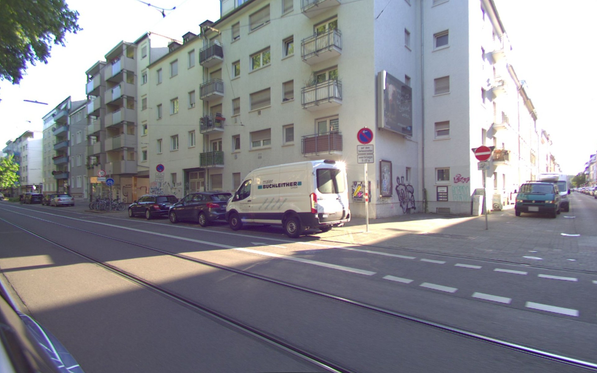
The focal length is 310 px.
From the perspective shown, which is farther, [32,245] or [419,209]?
[419,209]

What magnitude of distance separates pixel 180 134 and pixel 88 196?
27430 millimetres

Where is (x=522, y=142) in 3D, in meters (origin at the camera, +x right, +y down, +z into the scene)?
(27.68, -5.30, 38.82)

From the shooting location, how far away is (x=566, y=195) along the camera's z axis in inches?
824

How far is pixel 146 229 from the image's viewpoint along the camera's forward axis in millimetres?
13473

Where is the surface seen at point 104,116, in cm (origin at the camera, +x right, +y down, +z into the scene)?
(-2461, -856, 3894)

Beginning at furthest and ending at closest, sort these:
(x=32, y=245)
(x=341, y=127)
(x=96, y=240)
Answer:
(x=341, y=127) → (x=96, y=240) → (x=32, y=245)

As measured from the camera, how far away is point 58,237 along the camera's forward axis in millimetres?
10678

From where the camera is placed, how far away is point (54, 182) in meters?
60.2

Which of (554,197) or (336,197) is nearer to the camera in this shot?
(336,197)

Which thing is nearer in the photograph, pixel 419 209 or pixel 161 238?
pixel 161 238

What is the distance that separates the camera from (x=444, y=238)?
9800mm

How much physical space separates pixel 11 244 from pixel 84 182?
45431mm

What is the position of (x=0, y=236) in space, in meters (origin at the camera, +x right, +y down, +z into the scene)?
(-10.60, 1.74, 10.89)

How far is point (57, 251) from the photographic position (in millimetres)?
7978

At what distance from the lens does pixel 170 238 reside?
10.4 m

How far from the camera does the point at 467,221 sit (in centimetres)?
1520

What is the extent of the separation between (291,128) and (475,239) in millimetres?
12599

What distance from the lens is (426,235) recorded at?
10.6 metres

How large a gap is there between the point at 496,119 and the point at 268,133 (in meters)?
18.6

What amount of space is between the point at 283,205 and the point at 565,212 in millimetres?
20226

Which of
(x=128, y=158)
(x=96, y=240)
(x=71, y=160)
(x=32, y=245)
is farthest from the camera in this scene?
(x=71, y=160)

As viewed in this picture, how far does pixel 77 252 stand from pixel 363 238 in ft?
27.7
